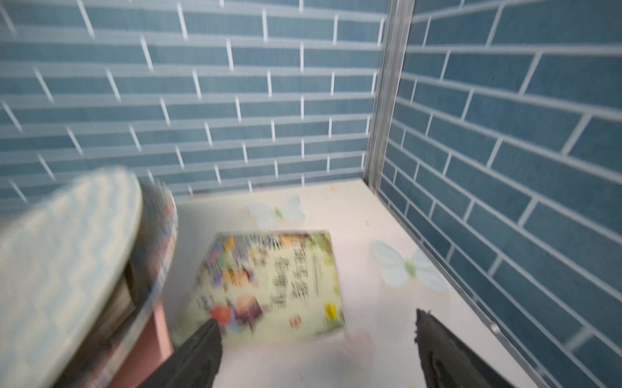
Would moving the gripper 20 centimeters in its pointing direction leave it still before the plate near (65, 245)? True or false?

False.

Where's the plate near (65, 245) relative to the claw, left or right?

Left.

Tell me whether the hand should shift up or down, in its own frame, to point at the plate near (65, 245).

Down.

